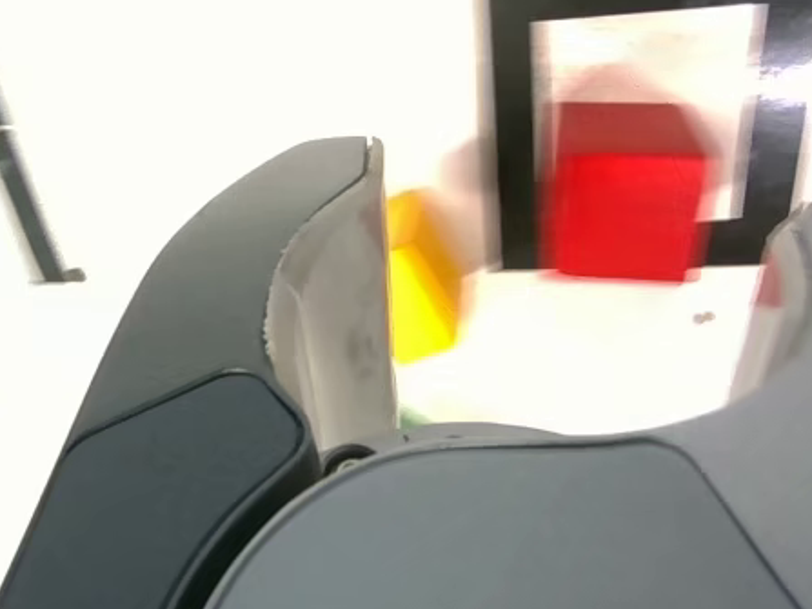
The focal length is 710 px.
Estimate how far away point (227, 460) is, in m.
0.066
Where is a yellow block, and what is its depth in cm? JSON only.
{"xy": [424, 269], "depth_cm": 22.9}
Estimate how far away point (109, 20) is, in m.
0.236
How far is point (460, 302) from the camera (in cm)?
25.8
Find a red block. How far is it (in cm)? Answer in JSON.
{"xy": [625, 184], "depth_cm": 19.1}
